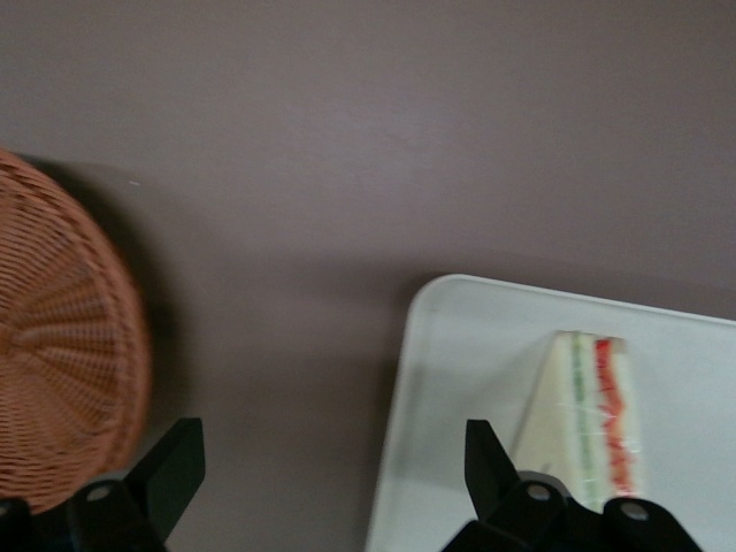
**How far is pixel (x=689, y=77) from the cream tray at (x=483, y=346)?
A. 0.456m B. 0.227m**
B

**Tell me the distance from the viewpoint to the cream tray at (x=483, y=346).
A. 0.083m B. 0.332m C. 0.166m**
B

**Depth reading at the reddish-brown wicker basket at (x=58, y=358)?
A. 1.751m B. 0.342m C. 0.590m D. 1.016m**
B

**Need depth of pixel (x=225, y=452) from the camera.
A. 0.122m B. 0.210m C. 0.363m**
C

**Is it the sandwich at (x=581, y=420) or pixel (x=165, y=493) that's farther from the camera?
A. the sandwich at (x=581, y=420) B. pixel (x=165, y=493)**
A

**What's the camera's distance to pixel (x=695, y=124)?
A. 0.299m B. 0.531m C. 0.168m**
A

